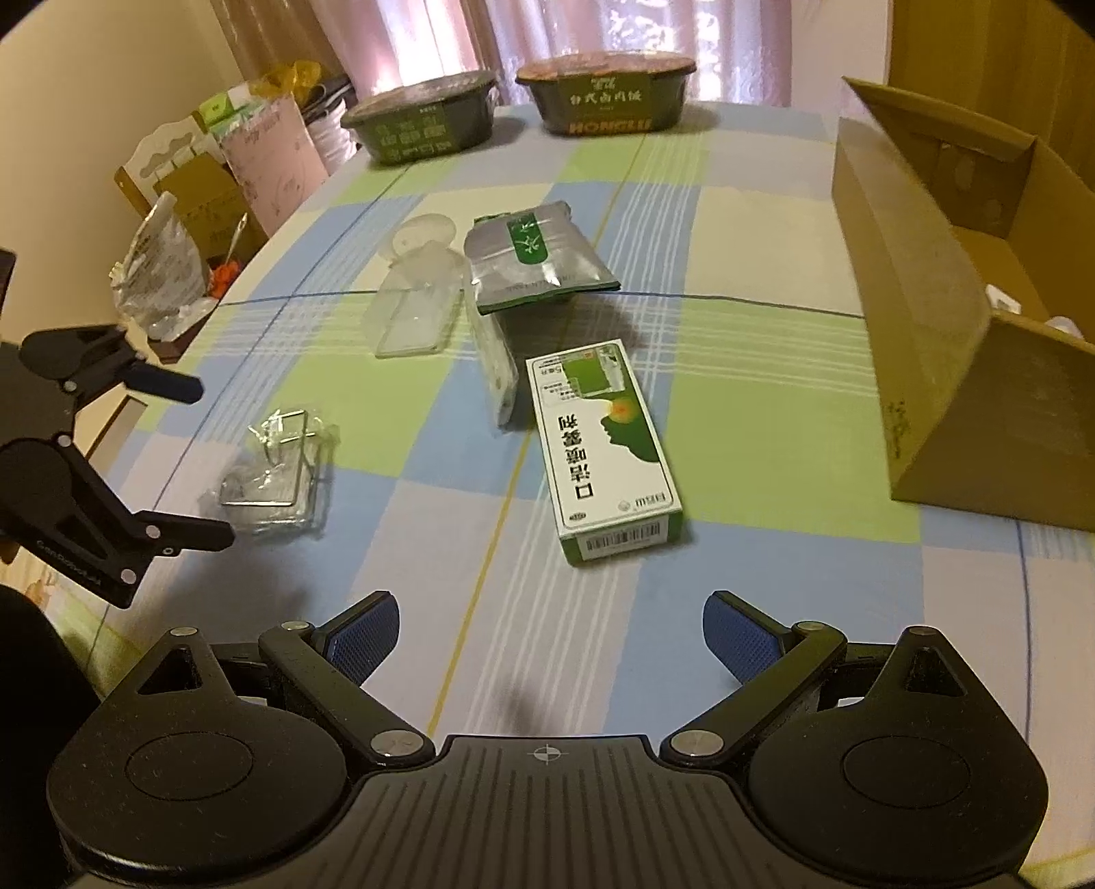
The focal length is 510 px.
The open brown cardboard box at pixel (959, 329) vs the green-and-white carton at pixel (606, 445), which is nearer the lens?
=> open brown cardboard box
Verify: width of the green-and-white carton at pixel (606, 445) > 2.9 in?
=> No
